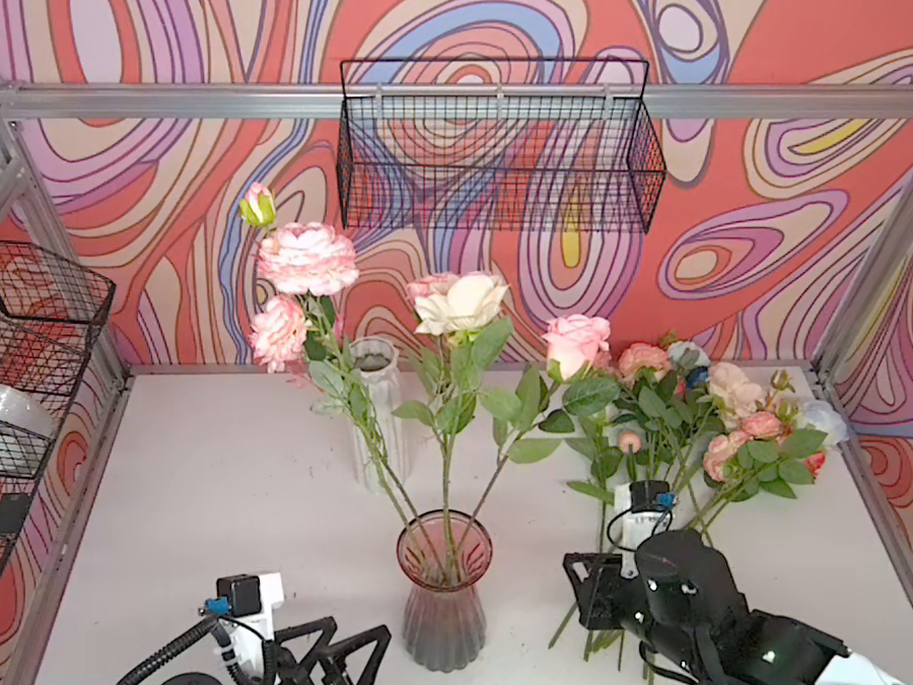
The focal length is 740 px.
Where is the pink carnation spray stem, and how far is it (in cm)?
(299, 265), 57.9 cm
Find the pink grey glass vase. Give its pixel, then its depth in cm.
(443, 555), 80.8 cm
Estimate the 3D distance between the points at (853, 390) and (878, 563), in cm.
34.1
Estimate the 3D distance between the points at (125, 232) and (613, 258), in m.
0.725
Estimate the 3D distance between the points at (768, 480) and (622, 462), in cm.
20.3
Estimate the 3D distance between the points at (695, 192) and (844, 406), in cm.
47.9
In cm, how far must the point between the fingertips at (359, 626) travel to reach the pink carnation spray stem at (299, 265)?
33.3
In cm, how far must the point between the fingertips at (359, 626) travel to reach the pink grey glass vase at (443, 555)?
14.6
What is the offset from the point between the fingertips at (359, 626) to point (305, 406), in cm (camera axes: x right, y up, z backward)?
-4.8, 20.5, 1.0
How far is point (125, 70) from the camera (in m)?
0.912
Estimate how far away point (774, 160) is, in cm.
102.8
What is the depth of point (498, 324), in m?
0.691
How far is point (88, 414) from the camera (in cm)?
119.5
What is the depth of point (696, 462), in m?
1.089
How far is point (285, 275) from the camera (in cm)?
58.8
